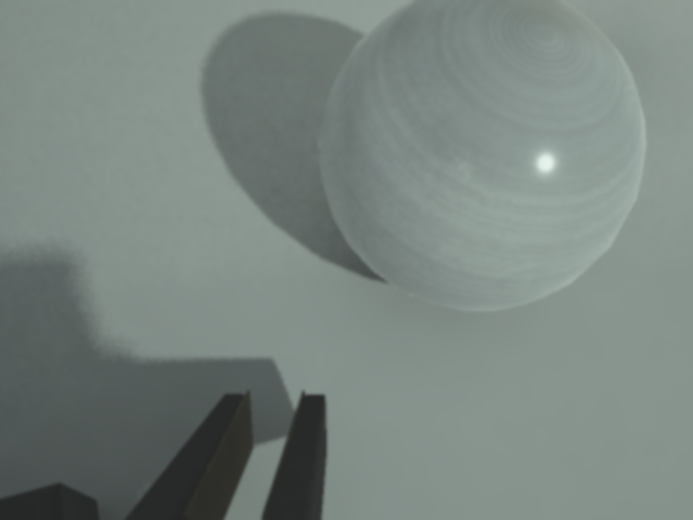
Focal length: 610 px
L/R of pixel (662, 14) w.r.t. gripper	Right.
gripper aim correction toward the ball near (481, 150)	Right 0.037 metres; up 0.054 metres.
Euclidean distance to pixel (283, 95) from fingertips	0.091 metres.
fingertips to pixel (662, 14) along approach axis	0.129 metres.
